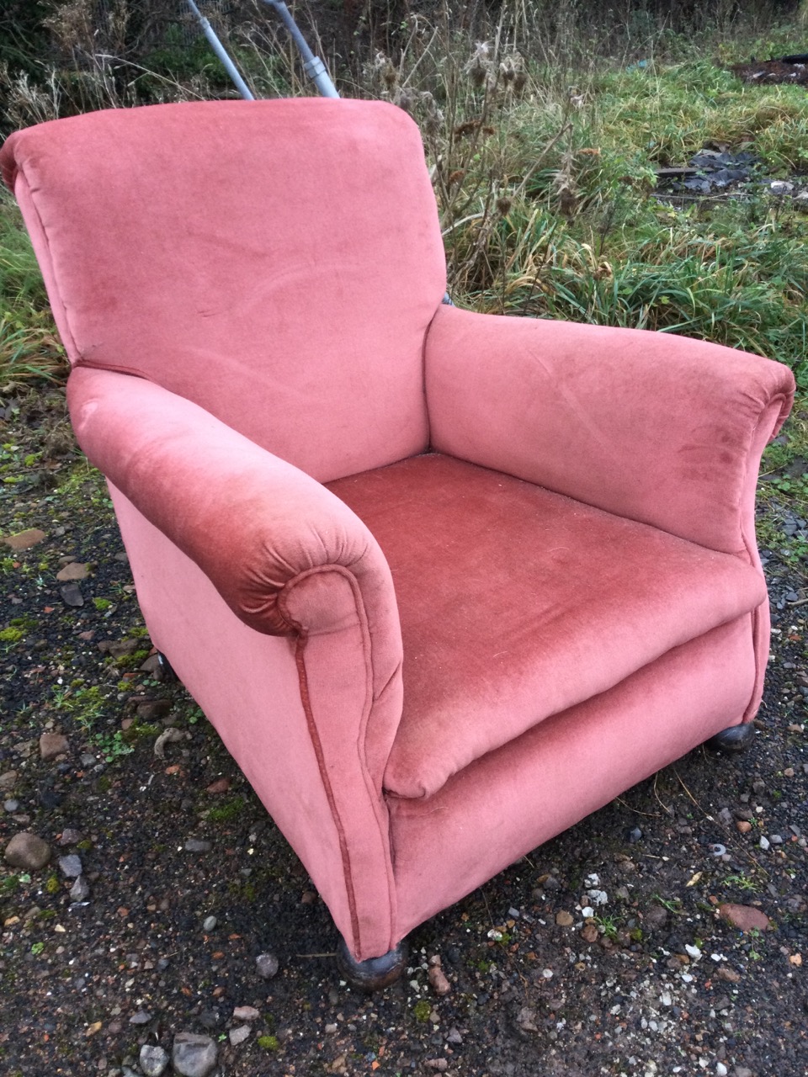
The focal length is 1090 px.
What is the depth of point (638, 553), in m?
1.55
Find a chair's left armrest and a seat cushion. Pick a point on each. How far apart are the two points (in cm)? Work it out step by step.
Chair's left armrest: at (608, 416), depth ≈ 165.8 cm
Seat cushion: at (523, 606), depth ≈ 144.7 cm
Gap in the image plane ≈ 31.4 cm
Depth gap = 165.8 - 144.7 = 21.1 cm
Straight-line distance = sqrt(gap in the image plane^2 + depth gap^2) = sqrt(31.4^2 + 21.1^2) = 37.8 cm
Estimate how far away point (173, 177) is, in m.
1.65
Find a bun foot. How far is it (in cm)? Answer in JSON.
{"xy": [370, 968], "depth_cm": 141.2}
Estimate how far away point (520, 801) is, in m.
1.41
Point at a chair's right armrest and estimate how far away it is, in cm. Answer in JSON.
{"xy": [236, 511], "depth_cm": 113.7}
